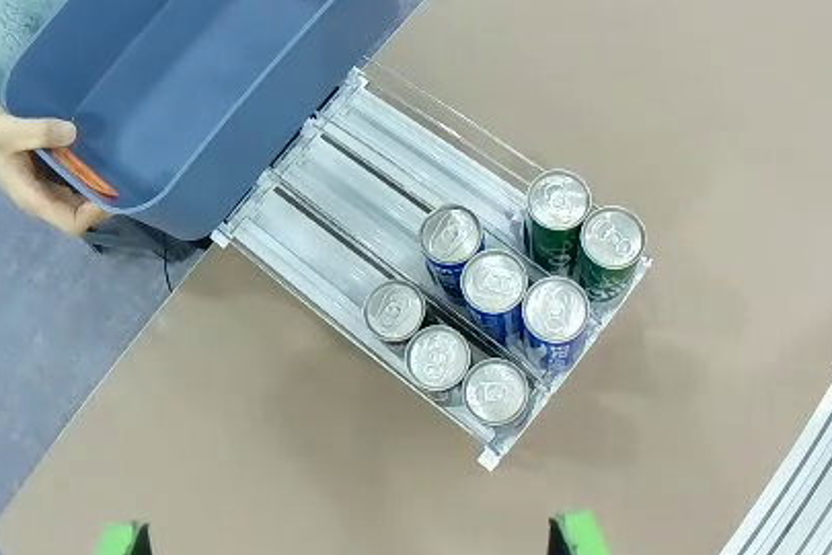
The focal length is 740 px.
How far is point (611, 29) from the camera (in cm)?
74.6
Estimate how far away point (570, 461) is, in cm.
64.8
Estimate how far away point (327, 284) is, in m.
0.74
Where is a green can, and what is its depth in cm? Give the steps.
Location: (557, 194)
Endpoints: (526, 222), (582, 222)
Size in the image = 582 - 526 = 56 px
Physical size ≈ 4.4 cm
Distance from the camera = focal length · physical size / size in the image = 740 · 4.4 / 56 = 58.1 cm
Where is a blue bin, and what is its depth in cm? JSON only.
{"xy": [192, 58], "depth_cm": 63.1}
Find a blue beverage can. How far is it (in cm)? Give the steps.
Location: (494, 276)
Endpoints: (463, 298), (522, 298)
Size in the image = 522 - 463 = 59 px
Physical size ≈ 4.6 cm
Distance from the camera = focal length · physical size / size in the image = 740 · 4.6 / 59 = 57.7 cm
